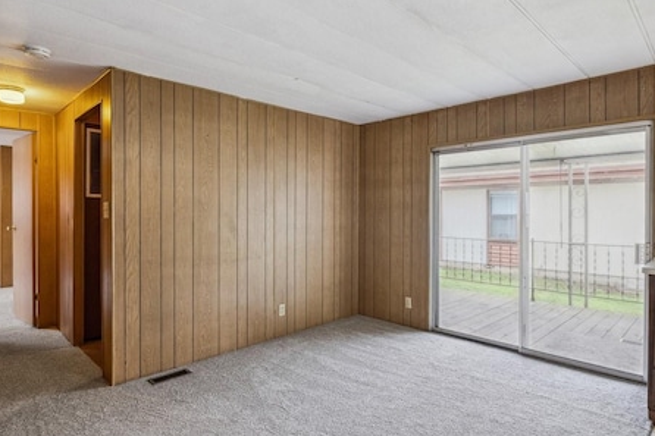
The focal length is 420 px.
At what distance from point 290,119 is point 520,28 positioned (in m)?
2.50

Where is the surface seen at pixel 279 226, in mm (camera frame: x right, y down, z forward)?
(-478, 94, 4298)

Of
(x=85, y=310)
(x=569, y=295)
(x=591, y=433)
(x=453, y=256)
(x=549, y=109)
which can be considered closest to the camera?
(x=591, y=433)

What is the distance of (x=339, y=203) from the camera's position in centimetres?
490

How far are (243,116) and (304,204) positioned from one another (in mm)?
1131

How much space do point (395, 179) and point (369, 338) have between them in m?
1.77

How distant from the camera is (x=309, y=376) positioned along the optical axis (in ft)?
10.6

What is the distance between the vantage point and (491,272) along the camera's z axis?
7930mm

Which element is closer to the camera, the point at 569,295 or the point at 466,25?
the point at 466,25

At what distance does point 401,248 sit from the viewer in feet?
15.1

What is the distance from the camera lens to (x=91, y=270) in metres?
4.29

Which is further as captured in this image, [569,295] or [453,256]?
[453,256]

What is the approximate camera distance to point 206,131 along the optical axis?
3.68 meters

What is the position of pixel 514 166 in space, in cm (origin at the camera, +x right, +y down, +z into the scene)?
(310, -84, 671)

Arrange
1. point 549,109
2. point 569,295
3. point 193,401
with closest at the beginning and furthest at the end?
point 193,401
point 549,109
point 569,295

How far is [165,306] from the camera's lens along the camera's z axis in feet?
11.2

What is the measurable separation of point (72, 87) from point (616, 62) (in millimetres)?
4251

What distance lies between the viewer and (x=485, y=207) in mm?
8225

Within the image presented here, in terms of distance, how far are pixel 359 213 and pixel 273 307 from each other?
1.58 m

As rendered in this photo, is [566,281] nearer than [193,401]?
No

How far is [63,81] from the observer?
3.46 m

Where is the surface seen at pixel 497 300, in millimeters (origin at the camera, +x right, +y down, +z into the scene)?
(2502, 1212, 5955)

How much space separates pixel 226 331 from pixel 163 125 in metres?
1.86
